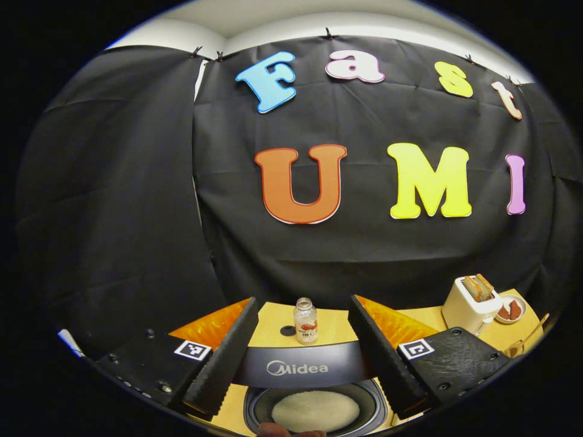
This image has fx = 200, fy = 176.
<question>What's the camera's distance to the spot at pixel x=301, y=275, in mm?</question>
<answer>677 millimetres</answer>
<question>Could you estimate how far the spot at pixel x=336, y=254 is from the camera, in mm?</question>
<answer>637 millimetres</answer>
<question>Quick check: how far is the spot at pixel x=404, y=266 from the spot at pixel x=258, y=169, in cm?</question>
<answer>66.1 centimetres</answer>
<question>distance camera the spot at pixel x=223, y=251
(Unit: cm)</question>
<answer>77.0 centimetres</answer>
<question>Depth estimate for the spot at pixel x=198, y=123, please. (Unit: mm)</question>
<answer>645 millimetres</answer>
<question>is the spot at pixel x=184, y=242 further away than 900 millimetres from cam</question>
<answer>no</answer>
